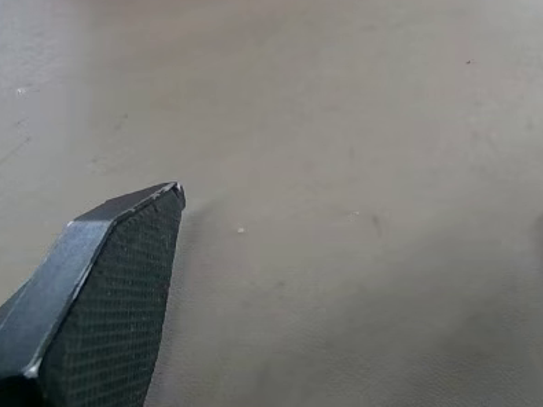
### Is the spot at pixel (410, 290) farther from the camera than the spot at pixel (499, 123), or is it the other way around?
the spot at pixel (499, 123)

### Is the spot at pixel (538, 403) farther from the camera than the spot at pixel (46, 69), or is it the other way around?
the spot at pixel (46, 69)

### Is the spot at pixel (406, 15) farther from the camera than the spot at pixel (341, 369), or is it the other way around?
the spot at pixel (406, 15)

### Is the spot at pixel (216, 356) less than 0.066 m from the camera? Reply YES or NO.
NO

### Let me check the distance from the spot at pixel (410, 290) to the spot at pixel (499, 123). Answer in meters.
0.060 m

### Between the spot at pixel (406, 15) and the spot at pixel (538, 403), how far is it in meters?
0.125 m

